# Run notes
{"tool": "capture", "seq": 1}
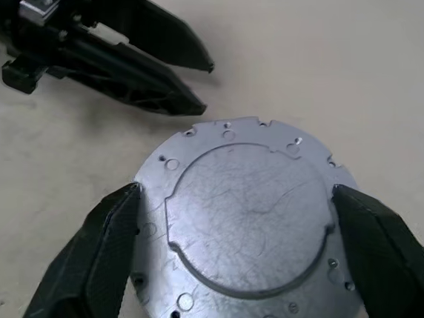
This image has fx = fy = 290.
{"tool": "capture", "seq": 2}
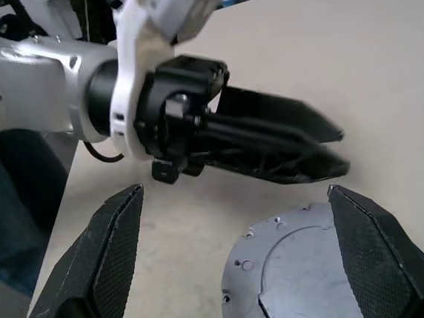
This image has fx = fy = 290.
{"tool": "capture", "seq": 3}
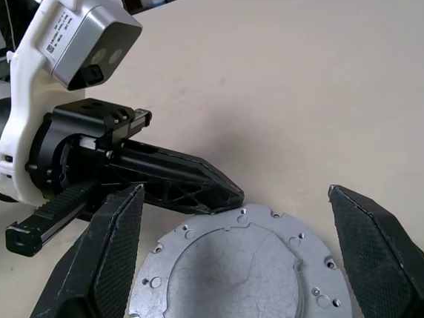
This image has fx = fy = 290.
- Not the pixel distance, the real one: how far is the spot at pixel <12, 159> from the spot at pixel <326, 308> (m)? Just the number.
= 0.151
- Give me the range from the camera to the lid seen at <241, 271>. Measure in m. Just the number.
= 0.124
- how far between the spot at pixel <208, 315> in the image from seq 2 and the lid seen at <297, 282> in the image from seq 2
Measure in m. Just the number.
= 0.069
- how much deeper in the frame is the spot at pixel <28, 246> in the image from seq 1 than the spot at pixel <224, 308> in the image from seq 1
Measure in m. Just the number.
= 0.044
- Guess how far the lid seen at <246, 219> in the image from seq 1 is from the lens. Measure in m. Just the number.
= 0.096
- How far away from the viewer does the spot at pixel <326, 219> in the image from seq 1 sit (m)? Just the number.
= 0.097
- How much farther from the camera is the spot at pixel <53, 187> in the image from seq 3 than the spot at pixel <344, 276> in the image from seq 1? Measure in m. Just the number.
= 0.047
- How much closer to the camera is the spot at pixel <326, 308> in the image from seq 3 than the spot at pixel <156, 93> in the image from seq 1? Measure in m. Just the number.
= 0.028
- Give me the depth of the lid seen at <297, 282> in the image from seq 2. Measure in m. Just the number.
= 0.127
